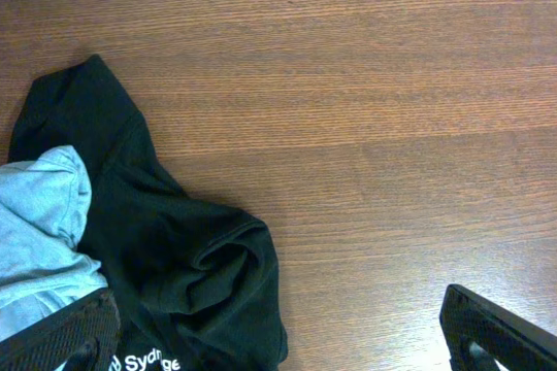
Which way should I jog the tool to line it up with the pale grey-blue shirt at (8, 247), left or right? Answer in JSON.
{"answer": "left"}
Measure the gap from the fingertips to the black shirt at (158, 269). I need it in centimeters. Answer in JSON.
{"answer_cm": 19.7}
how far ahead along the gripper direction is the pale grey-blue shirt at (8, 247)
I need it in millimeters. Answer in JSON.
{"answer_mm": 120}
